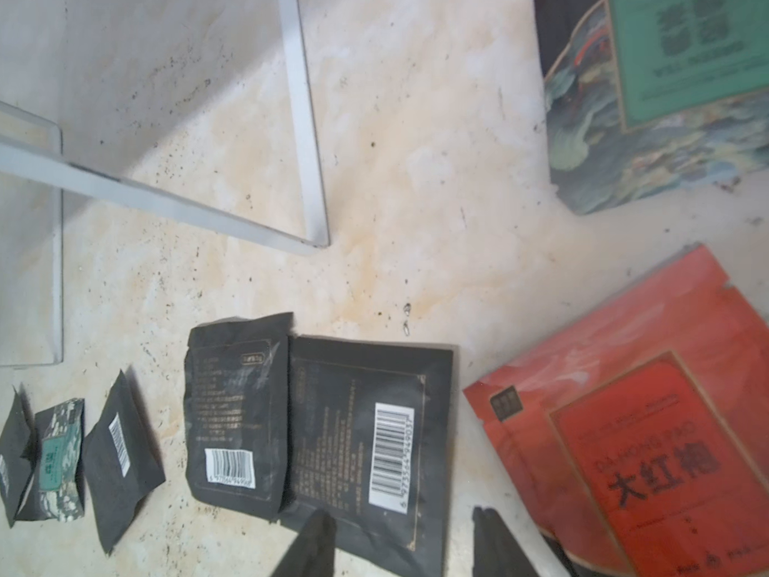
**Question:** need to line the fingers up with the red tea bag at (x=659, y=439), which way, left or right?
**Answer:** Right.

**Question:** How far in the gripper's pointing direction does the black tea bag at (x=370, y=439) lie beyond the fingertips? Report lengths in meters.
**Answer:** 0.044 m.

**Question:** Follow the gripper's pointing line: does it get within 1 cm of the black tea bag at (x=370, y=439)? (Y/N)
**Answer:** N.

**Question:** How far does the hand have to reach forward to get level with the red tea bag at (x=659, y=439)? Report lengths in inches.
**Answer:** 0.4 in.

